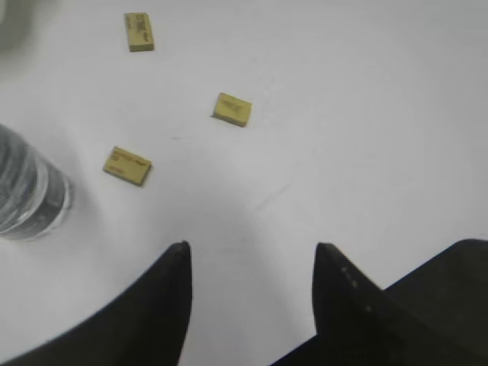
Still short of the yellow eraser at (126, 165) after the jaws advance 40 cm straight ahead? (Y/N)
N
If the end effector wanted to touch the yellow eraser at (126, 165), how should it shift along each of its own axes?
9.8 cm left, 2.9 cm down, 18.1 cm forward
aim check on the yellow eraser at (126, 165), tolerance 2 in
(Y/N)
N
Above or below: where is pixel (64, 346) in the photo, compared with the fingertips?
below
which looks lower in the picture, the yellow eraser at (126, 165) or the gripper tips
the gripper tips
